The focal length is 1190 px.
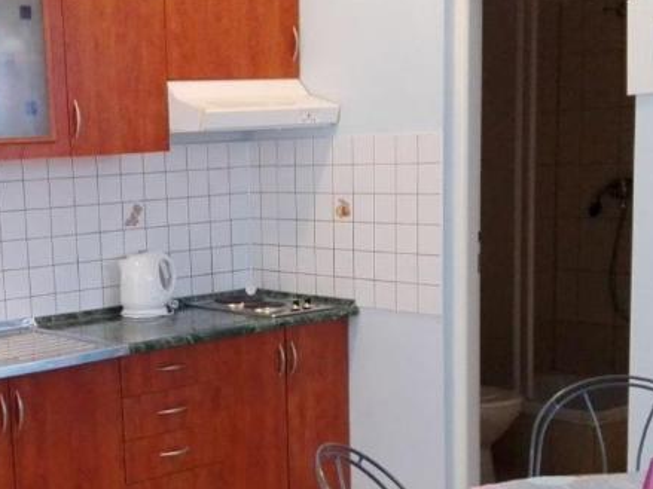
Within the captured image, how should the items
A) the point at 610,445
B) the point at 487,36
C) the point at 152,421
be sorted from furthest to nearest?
the point at 487,36 → the point at 610,445 → the point at 152,421

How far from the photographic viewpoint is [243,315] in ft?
14.2

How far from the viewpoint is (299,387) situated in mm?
4342

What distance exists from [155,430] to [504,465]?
6.38 feet

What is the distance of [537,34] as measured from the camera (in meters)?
6.30

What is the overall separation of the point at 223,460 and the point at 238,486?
0.41 ft

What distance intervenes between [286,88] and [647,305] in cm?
160

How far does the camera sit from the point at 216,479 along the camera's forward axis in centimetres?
409

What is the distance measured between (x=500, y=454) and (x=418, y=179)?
1680 mm

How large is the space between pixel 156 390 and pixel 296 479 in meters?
0.75

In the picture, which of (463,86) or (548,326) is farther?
(548,326)

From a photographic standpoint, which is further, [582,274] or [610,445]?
[582,274]

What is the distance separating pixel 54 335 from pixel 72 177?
1.96 ft

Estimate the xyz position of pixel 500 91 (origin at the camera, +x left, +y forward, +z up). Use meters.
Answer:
(-0.85, 6.21, 0.76)

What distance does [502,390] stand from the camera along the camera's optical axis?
542 centimetres

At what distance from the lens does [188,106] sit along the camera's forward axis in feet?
13.5

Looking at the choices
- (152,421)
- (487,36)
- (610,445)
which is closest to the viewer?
(152,421)

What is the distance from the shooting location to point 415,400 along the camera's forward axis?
4.30 metres

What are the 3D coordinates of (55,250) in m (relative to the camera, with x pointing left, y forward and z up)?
(0.97, 4.22, -0.02)

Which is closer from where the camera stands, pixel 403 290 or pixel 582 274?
pixel 403 290

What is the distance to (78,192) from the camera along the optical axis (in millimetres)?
4274

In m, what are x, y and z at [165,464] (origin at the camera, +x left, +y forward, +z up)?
(0.54, 3.93, -0.74)

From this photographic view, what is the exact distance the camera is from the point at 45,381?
3.57 meters
